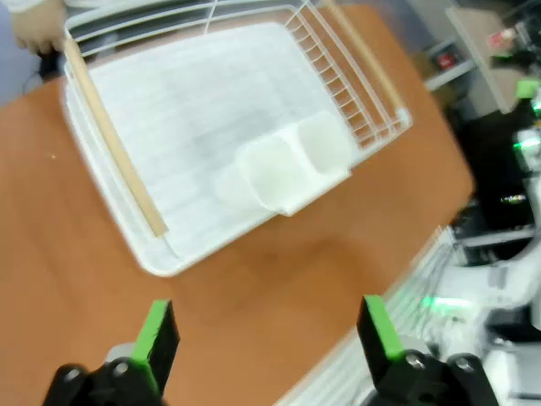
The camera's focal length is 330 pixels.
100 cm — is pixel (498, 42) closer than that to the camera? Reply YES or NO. NO
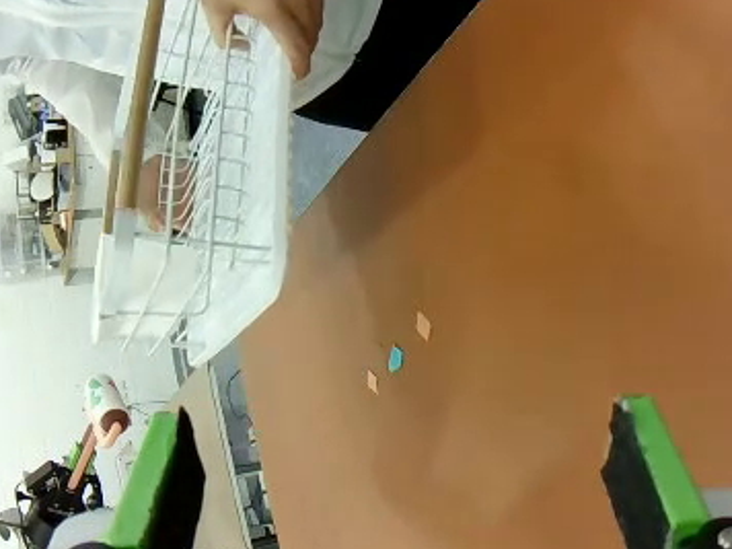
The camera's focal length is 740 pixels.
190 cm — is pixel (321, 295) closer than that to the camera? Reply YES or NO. YES
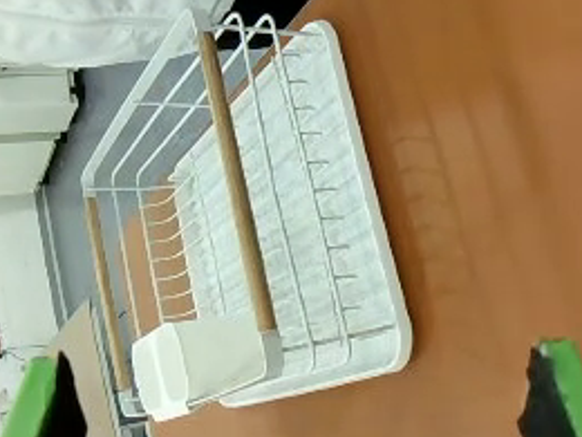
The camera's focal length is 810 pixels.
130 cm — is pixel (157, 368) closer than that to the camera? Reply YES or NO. YES
